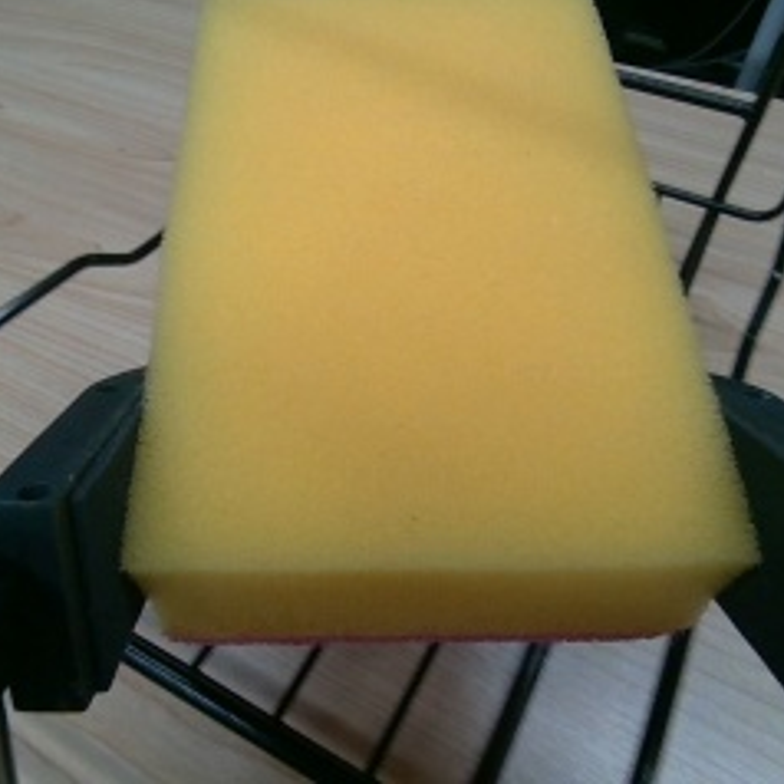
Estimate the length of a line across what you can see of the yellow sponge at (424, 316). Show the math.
Real size ≈ 6.2 cm
Endpoints: (159, 316), (686, 316)
Size in pixels = 686 - 159 = 527 px
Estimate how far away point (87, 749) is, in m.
0.147
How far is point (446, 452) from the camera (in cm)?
7.5
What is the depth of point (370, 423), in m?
0.076
